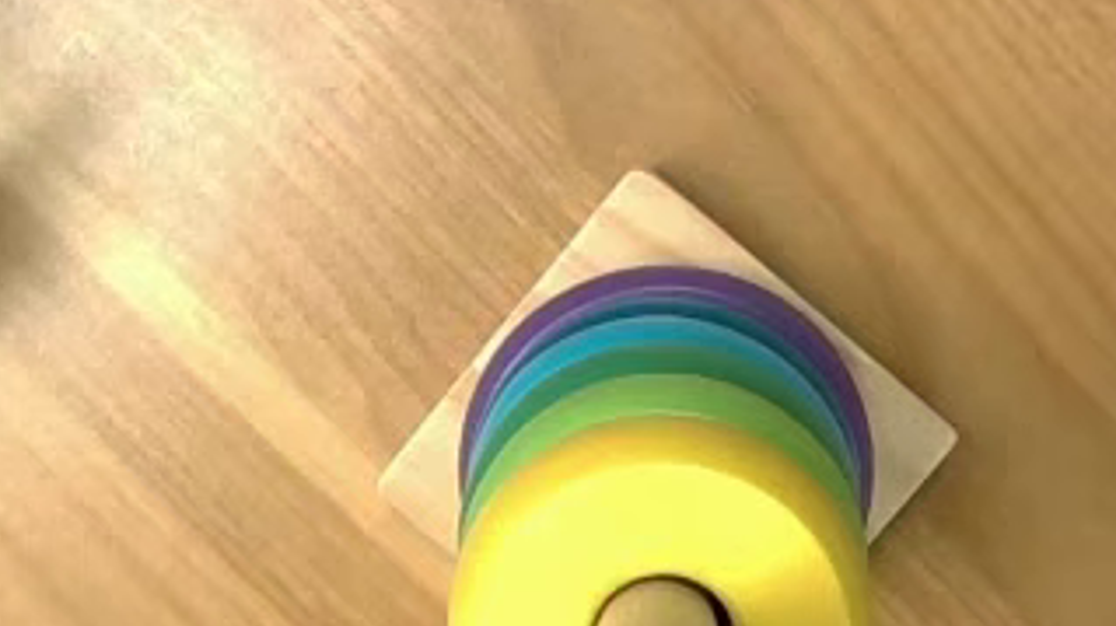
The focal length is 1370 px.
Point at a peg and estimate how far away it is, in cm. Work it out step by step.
Pixel: (662, 624)
Endpoints: (597, 618), (723, 621)
Size in pixels = √((723 − 597)² + (621 − 618)²) = 126 px
Real size ≈ 1.4 cm
Distance from the camera = focal length × real size ÷ size in pixels = 1370 × 1.4 ÷ 126 = 15.2 cm
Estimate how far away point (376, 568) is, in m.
0.294
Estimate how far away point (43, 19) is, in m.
0.272
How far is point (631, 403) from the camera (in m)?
0.168
